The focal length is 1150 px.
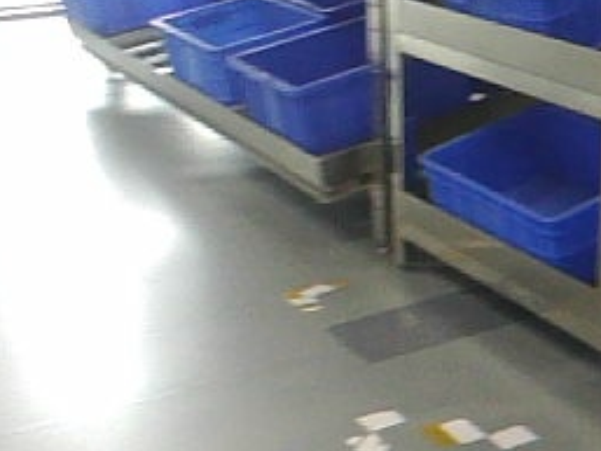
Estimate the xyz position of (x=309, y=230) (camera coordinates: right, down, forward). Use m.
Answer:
(0.023, 0.011, 2.759)

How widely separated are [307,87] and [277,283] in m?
0.434

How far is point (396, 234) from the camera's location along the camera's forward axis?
8.236 feet

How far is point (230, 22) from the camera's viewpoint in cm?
314.7

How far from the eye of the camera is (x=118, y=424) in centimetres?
204.1

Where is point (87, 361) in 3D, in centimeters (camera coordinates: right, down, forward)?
(-41.4, 26.5, 226.3)

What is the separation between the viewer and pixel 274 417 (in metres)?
2.019

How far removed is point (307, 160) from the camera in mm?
2575

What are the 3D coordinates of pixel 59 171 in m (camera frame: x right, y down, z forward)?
(-0.679, -0.150, 3.320)

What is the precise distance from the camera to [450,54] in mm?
2089

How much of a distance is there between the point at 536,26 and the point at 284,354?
783 mm

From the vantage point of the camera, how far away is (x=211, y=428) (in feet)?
6.575

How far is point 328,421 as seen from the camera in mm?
1988

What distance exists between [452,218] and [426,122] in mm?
248

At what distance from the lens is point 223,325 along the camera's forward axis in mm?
2348

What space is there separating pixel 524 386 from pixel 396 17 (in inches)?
29.33

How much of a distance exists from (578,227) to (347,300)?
1.935ft

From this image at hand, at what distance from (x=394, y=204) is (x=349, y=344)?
39.4 cm
